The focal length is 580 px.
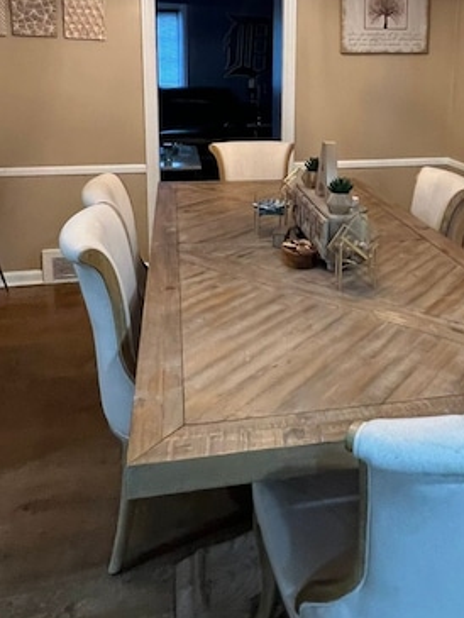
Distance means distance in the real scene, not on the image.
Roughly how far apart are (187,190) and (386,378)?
1.73 m

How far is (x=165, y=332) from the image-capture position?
1.42 m

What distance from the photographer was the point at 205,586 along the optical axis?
1.82 meters

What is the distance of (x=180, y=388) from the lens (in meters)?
1.20

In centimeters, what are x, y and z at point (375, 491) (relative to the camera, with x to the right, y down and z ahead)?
(20, 23, 84)

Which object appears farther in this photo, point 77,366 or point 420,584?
point 77,366

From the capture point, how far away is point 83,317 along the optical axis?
133 inches

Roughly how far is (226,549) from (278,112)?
2738 mm

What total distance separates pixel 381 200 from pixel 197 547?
4.90 feet

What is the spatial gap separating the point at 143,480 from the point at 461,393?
584mm

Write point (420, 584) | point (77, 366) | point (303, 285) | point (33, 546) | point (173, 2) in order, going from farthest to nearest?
point (173, 2), point (77, 366), point (33, 546), point (303, 285), point (420, 584)

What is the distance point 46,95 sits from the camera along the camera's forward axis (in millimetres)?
3411

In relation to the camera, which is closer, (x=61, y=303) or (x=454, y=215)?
(x=454, y=215)

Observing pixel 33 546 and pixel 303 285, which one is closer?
pixel 303 285

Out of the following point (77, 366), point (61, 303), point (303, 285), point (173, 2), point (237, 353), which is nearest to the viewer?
point (237, 353)

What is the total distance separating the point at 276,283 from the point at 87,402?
4.15 ft

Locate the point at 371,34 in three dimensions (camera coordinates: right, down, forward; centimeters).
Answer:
(92, -182, 345)

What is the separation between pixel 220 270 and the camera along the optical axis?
1.78 m

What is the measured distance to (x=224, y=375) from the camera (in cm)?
123

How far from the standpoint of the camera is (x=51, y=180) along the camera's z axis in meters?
3.62

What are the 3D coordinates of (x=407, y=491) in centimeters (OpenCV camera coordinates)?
(24, 23, 81)

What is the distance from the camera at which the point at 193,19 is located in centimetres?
617

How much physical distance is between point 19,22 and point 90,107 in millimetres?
598
